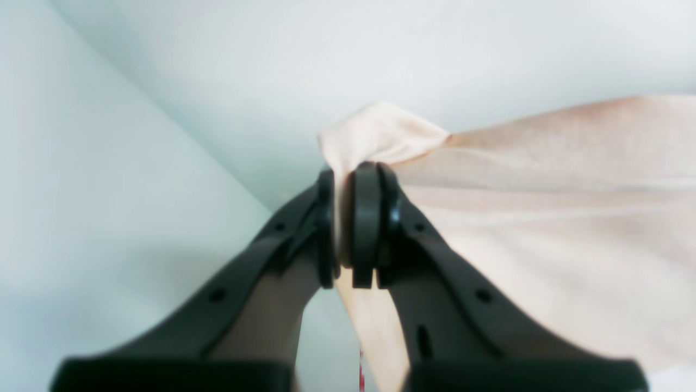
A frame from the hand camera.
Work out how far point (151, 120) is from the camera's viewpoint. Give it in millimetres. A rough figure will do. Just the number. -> 583
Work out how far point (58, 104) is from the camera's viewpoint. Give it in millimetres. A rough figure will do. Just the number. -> 454
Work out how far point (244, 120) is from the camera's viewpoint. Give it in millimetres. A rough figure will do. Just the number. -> 610
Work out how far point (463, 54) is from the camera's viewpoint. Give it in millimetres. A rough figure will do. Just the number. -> 464
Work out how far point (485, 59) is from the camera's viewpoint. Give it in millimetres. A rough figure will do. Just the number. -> 466
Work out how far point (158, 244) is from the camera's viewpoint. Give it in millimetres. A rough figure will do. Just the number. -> 556
